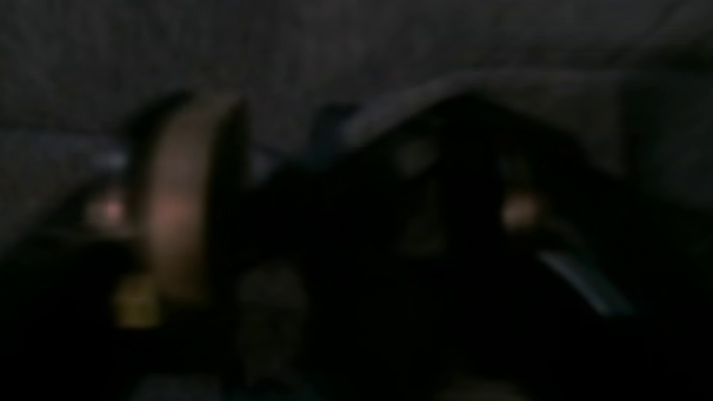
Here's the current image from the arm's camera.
> Please tell me the depth of the point at (x=630, y=166) as seen from the camera. Tell me briefly.
It's about 10.8 cm away.
> Can you tell how far the point at (x=28, y=64) is from the camera? Tell me briefly.
Maybe 17.2 cm.
> Which is further into the scene, the point at (x=37, y=85) or the point at (x=705, y=233)? Tell me briefly.
That's the point at (x=37, y=85).
> Camera-to-point at (x=182, y=17) range? Tell me briefly.
Looks like 15.5 cm.
